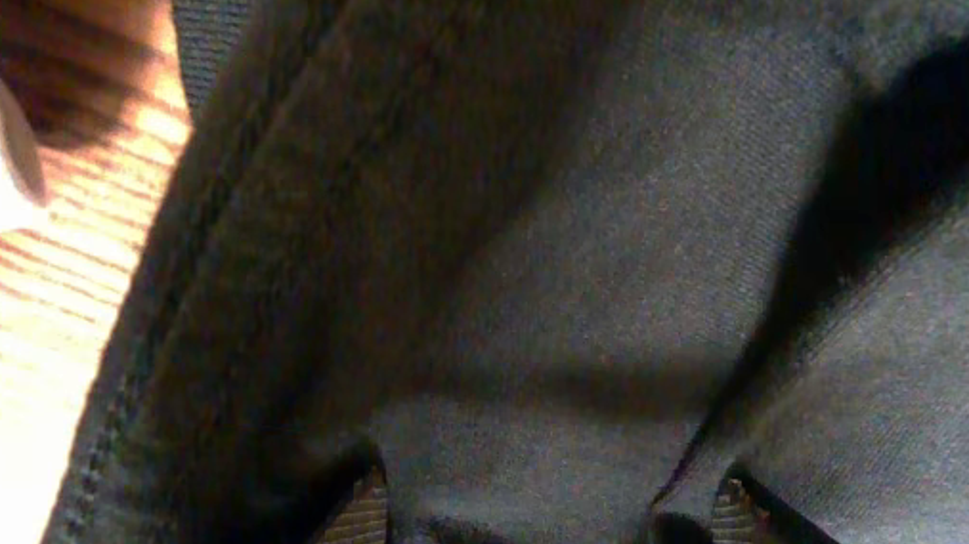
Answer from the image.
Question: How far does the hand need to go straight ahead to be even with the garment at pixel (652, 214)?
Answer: approx. 0.006 m

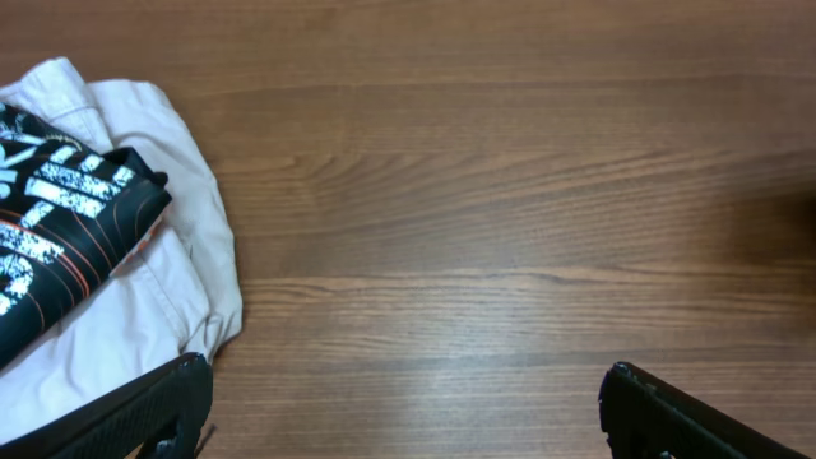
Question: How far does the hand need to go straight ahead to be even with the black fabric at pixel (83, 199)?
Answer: approx. 0.169 m

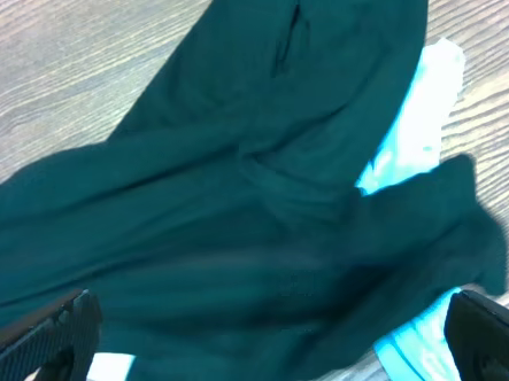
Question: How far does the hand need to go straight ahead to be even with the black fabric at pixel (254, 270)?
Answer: approx. 0.198 m

